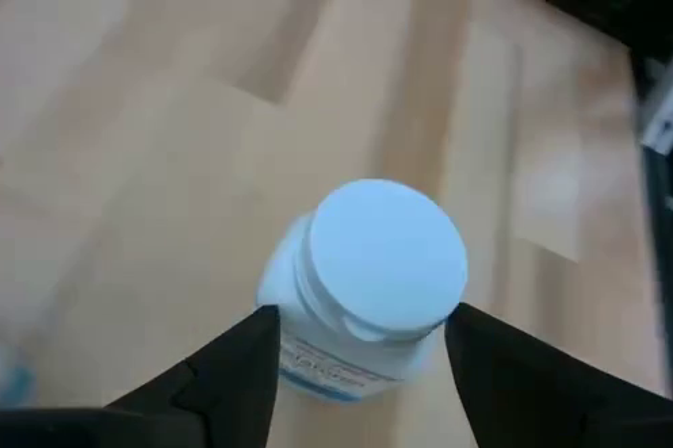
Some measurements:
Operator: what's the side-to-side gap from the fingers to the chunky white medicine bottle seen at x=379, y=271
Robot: right by 2 millimeters
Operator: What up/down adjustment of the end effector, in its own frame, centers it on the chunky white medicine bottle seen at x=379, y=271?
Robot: up by 18 millimeters
